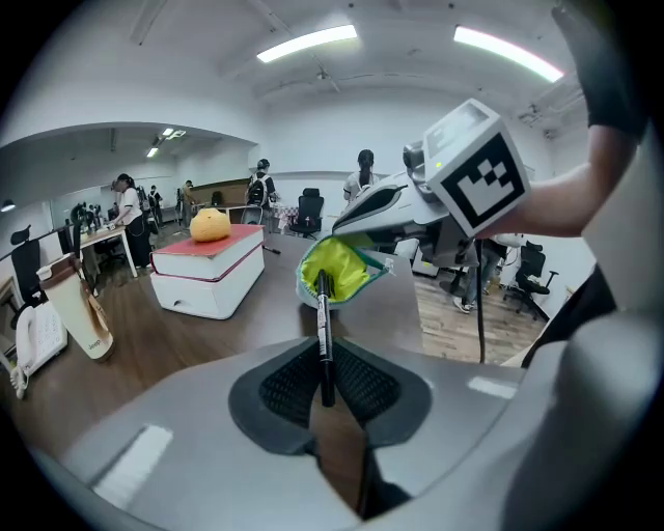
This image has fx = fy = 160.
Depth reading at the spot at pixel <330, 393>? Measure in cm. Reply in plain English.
Looking through the camera, the spot at pixel <330, 393> is about 9.5 cm away.
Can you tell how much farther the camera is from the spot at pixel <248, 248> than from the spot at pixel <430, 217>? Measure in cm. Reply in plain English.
Compared with the spot at pixel <430, 217>, the spot at pixel <248, 248> is farther from the lens by 26.5 cm.
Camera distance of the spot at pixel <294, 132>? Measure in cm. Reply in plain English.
The camera sees the spot at pixel <294, 132> at a depth of 255.9 cm.
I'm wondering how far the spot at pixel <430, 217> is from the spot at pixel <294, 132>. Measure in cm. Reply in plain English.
The distance of the spot at pixel <294, 132> from the spot at pixel <430, 217> is about 365.8 cm.
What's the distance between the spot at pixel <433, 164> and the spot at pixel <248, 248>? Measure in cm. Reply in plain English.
The actual distance between the spot at pixel <433, 164> and the spot at pixel <248, 248> is close to 39.7 cm.
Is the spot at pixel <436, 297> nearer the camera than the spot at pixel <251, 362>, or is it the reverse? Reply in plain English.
Comparing the spot at pixel <436, 297> with the spot at pixel <251, 362>, the nearer to the camera is the spot at pixel <251, 362>.
